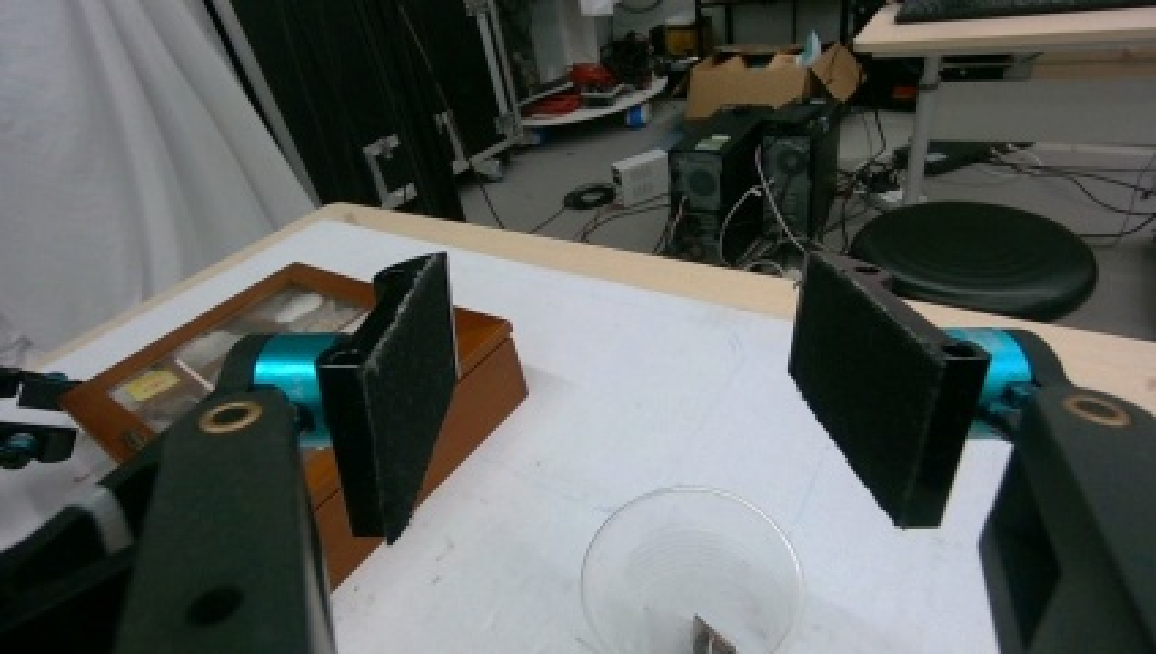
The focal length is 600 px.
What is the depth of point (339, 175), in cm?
206.3
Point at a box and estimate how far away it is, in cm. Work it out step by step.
Position in the image: (748, 74)
Edge pixels: (690, 86), (861, 66)
Span in pixels = √((861 − 690)² + (86 − 66)²) = 172 px
Physical span ≈ 69.7 cm
Distance from the camera = focal length × physical span ÷ span in pixels = 600 × 69.7 ÷ 172 = 243.1 cm
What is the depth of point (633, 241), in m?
2.028
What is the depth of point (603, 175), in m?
2.541
